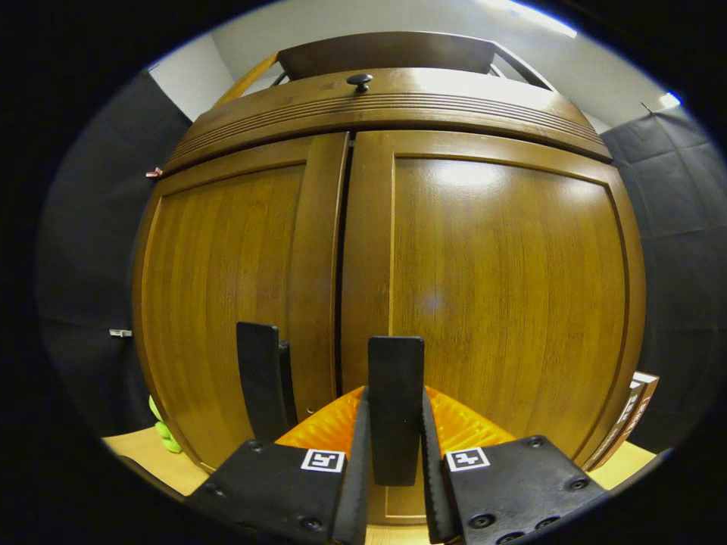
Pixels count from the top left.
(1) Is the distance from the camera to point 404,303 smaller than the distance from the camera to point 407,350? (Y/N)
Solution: N
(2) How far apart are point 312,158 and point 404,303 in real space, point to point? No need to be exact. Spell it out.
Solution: fifteen centimetres
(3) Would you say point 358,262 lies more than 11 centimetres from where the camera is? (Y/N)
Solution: Y
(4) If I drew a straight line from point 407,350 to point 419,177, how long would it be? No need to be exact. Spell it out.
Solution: thirteen centimetres
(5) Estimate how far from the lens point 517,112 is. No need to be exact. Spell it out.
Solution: sixteen centimetres
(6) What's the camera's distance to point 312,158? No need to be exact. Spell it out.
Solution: eighteen centimetres
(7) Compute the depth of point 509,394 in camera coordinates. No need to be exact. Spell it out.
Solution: thirteen centimetres
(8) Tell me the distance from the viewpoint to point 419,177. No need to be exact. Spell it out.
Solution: sixteen centimetres
